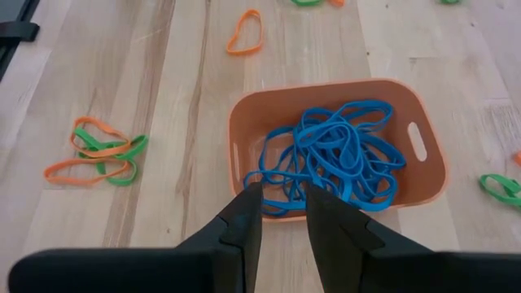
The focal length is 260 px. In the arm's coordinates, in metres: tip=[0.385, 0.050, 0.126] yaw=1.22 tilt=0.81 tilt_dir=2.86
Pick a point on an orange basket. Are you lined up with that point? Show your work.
Orange basket: pixel (269, 110)
Spot straight below the gripper: (285, 234)
Gap right in the picture ≈ -0.011 m
Gap up in the picture ≈ 0.100 m
Picture right, in the arm's axes = (cos(yaw), sin(yaw)) = (cos(1.22), sin(1.22)) = (0.344, 0.939)
Picture up, in the arm's axes = (-sin(yaw), cos(yaw)) = (-0.939, 0.344)
Move = gap right × picture right + gap up × picture up = -0.011 × (0.344, 0.939) + 0.100 × (-0.939, 0.344) = (-0.098, 0.024) m
Goal = tip + move = (0.385, 0.050) + (-0.098, 0.024) = (0.287, 0.074) m
Distance to move = √((-0.098)² + 0.024²) = 0.101 m
Lined up (within 0.02 m)? 0.101 ≥ 0.02, so no
